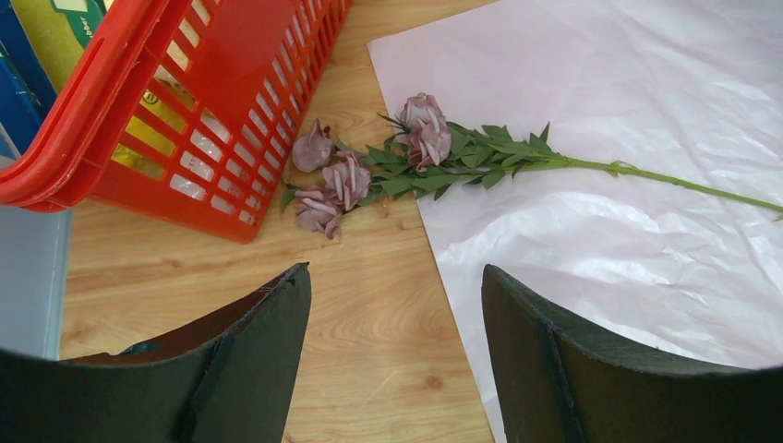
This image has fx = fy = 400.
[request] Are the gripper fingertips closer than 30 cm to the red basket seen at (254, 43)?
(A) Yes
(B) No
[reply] (A) Yes
